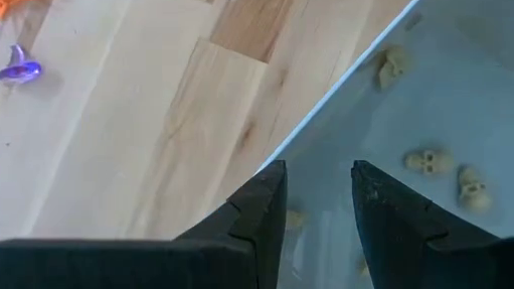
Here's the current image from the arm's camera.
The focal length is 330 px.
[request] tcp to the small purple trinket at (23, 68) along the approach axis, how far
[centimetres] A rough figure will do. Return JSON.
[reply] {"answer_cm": 9}
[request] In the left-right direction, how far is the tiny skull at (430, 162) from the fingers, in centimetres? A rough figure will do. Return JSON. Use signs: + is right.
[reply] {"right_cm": 7}
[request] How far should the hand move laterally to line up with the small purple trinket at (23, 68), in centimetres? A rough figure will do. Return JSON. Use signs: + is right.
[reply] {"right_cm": -17}
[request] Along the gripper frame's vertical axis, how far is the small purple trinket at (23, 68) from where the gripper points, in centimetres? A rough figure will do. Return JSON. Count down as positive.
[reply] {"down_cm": -2}
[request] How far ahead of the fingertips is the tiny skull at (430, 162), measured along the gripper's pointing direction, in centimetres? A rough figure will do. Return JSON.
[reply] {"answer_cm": 7}
